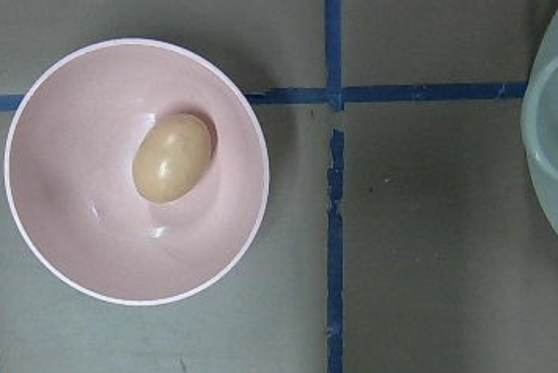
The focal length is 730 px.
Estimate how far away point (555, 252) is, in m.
0.476
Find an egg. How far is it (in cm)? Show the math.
Location: (176, 148)
Edges: (146, 197), (198, 118)
Size in the image = √((198 − 146)² + (197 − 118)²) = 95 px
Physical size ≈ 5.7 cm
Depth = focal length × physical size / size in the image = 730 × 5.7 / 95 = 43.8 cm
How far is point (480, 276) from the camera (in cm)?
48.1
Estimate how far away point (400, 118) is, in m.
0.461
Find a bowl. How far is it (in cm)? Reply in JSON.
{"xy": [124, 249], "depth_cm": 46.3}
